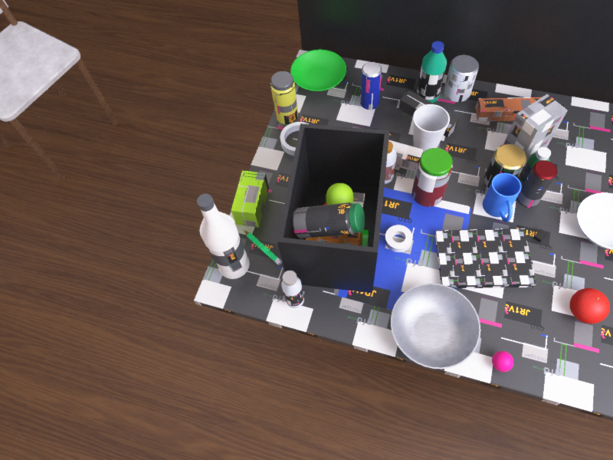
I'd like the distance from the camera to the box at (535, 125). Tell me briefly.
=> The camera is 1.19 meters from the box at (535, 125).
Which sits further from the lens, the bowl at (435, 326) or the can at (460, 78)? Tell me briefly.
=> Looks like the can.
What is the depth value of the point at (522, 143)? Tell me briefly.
=> Its depth is about 1.25 meters.
Say the depth of the point at (276, 389). Tell me briefly.
=> About 1.97 meters.
I need to know if the point at (399, 63) is closer than 3 meters to the camera.
=> Yes.
Taking the point at (504, 187) as the reference, how far behind it is the point at (299, 117) in depth? Tell me briefly.
=> The point at (299, 117) is farther by 0.19 meters.
Roughly how far is the box at (535, 125) from the can at (460, 78) in the actual scene? Tell me briefly.
=> About 0.27 meters.
